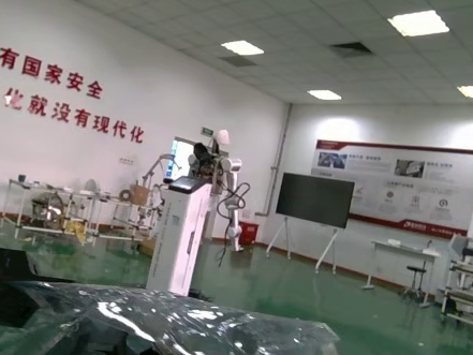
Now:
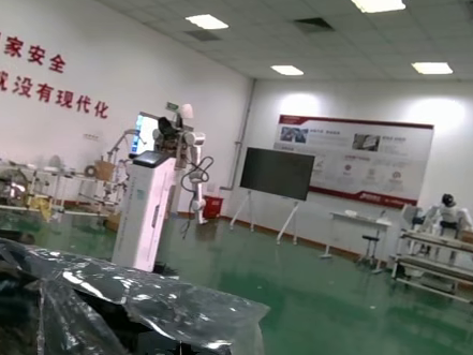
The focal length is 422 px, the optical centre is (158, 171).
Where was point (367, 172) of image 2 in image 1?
[411, 199]
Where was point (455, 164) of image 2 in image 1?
out of view
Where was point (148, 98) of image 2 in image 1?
[183, 123]
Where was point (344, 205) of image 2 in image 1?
[387, 234]
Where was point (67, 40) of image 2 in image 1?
[104, 66]
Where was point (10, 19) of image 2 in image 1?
[50, 48]
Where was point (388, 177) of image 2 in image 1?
[434, 205]
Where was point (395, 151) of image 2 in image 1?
[441, 178]
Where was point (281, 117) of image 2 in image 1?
[318, 142]
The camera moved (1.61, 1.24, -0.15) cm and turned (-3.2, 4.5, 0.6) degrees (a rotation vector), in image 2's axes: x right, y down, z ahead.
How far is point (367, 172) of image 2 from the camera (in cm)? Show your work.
In image 1: (411, 199)
Lens distortion: small
Without the rotation = (411, 199) rotated by (3.2, -4.5, -0.6) degrees = (368, 172)
Disparity in x = 368 − 367 = 1 px, too small to triangulate
Depth ≈ 682.2 cm
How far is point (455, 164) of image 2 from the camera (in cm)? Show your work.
In image 1: out of view, so can't triangulate
Depth ≈ 613.4 cm
